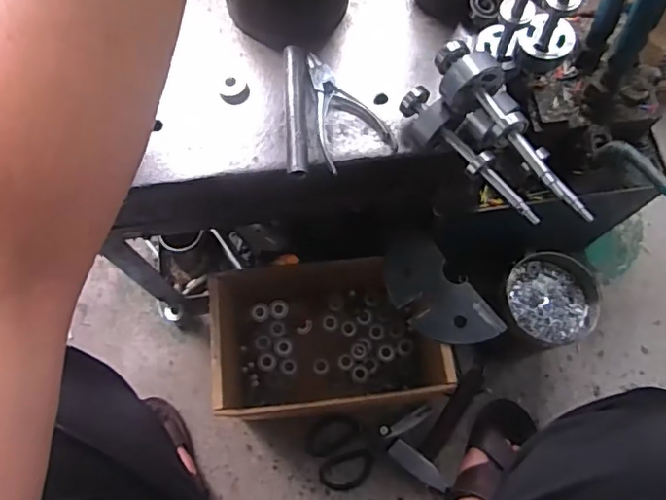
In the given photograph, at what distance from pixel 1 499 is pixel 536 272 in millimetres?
716

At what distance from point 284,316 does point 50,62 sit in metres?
0.714

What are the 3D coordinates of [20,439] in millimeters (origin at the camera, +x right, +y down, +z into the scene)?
(-119, 72, 206)

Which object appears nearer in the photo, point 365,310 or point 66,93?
point 66,93

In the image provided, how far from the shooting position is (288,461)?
0.865m

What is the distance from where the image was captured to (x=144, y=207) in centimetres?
56.2

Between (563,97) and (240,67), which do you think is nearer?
(240,67)

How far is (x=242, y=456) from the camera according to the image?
86.1 cm

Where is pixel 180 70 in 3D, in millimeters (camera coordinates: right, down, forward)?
(-155, -182, 551)

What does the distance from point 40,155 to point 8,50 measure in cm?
4.1

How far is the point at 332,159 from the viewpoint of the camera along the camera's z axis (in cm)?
52.4

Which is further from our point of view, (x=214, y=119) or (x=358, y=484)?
(x=358, y=484)

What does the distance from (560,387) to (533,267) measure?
261 millimetres

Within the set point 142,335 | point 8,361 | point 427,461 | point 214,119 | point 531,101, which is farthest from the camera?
point 142,335

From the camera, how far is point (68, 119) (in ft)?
0.710

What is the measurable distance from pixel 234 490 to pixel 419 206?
52.7cm

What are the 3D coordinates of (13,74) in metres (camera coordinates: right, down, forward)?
(-0.121, -0.066, 0.204)

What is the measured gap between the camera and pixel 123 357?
907 mm

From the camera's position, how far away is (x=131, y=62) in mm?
248

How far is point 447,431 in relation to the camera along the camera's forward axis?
0.878 metres

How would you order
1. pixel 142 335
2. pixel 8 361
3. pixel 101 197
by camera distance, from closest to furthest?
pixel 8 361 < pixel 101 197 < pixel 142 335

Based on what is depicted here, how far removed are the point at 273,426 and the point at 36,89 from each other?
2.477 feet

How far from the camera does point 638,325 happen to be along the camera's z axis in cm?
94.7
